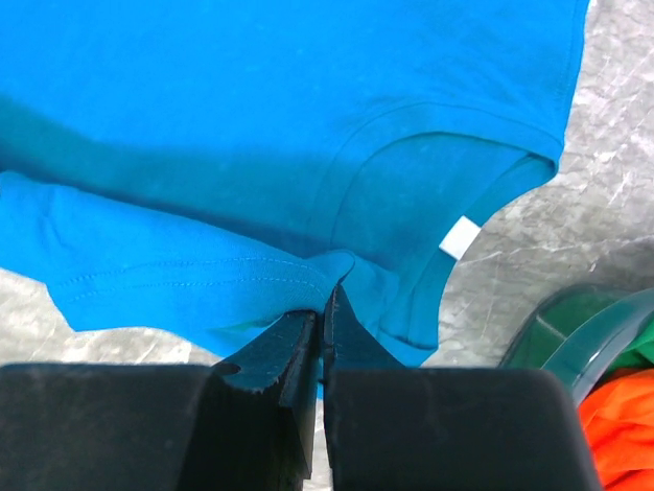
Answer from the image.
Query: Can you tell me whether point (x=302, y=14) or point (x=471, y=338) is closer to the camera?
Result: Point (x=302, y=14) is closest.
Query: Point (x=226, y=24) is how far from the camera? (Unit: cm)
Result: I'd estimate 21 cm.
Query: Is point (x=616, y=183) less than 10 cm away from where the picture was taken? Yes or no?
Result: no
